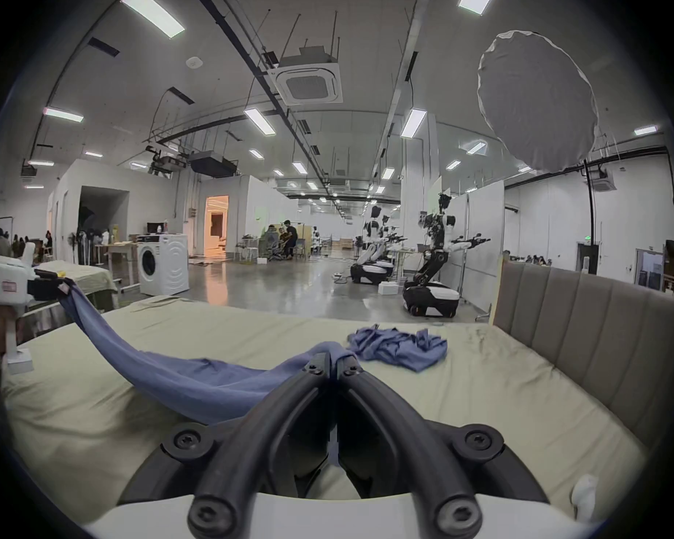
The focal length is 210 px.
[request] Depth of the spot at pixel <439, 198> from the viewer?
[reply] Close to 238.4 centimetres.
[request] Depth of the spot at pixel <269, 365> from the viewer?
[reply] Close to 53.5 centimetres.
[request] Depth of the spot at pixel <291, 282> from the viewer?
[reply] Close to 390.5 centimetres.
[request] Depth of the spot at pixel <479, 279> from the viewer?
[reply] Close to 254.5 centimetres.
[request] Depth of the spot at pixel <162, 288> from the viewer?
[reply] Close to 207.7 centimetres.
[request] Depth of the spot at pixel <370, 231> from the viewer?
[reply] Close to 396.8 centimetres.
